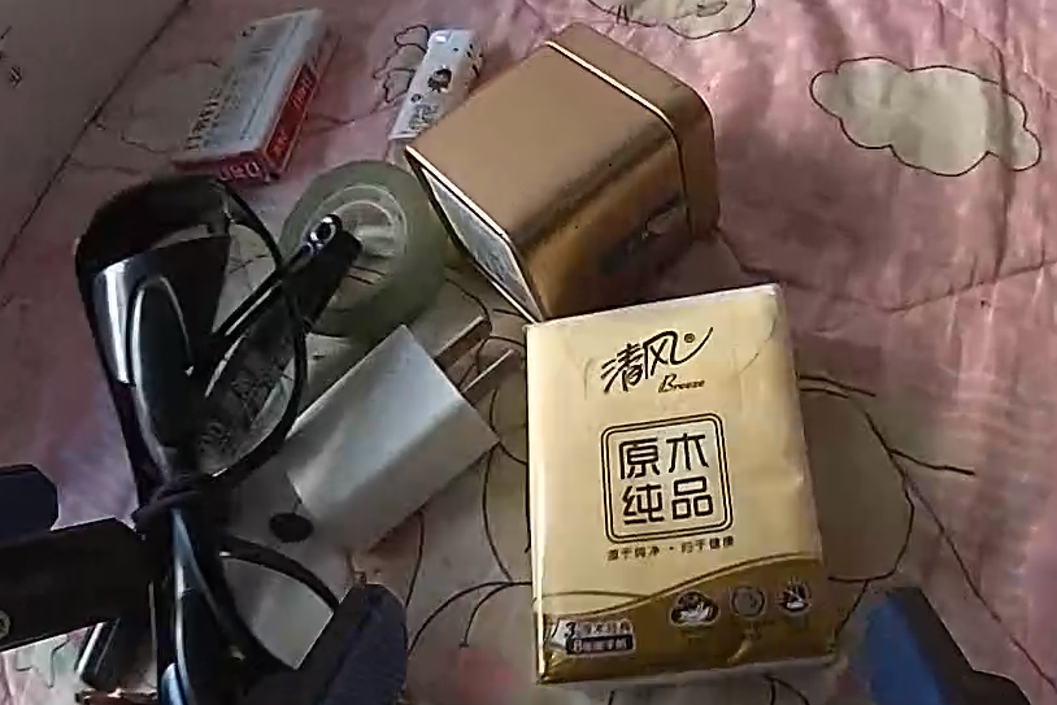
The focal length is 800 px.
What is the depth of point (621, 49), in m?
0.17
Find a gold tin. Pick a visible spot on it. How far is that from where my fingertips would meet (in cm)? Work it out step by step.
Where the fingertips would meet: at (640, 607), depth ~ 12.9 cm
Gold tin: at (573, 172), depth ~ 15.4 cm
Forward = object depth - fingertip depth = 15.4 - 12.9 = 2.5 cm
Right of the fingertips ~ -1.3 cm
Down from the fingertips ~ -7.9 cm
Distance = sqrt(forward**2 + right**2 + down**2) = sqrt(2.5**2 + (-1.3)**2 + (-7.9)**2) = 8.4 cm
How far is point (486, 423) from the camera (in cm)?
18.2
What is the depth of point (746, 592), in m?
0.13
